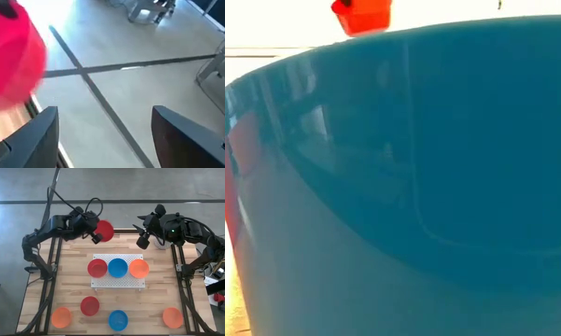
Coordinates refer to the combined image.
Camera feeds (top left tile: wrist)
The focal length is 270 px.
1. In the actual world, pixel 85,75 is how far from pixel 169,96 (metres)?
0.897m
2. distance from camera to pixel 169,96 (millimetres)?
2681mm
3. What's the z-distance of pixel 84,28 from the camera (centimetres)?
287.5cm
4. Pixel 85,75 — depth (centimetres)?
230.8cm
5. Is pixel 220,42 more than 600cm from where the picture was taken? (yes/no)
no
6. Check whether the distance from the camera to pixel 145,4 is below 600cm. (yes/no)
yes
